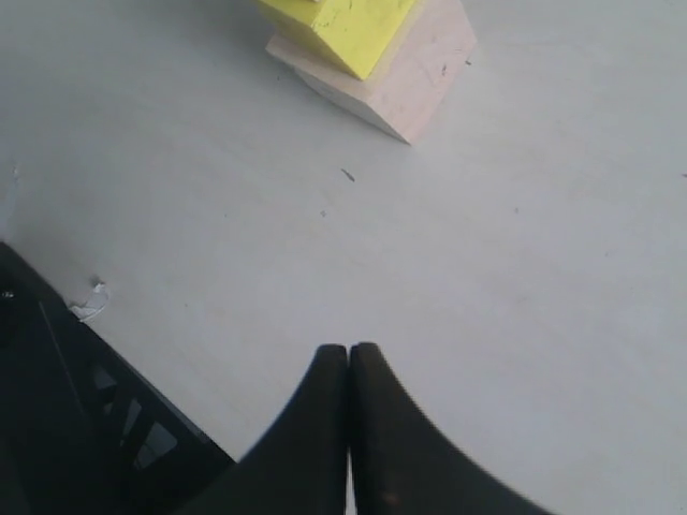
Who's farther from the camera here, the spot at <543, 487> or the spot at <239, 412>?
The spot at <239, 412>.
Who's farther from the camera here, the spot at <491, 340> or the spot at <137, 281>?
The spot at <137, 281>.
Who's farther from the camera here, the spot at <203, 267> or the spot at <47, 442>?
The spot at <47, 442>.
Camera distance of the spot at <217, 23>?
About 17.7 in.
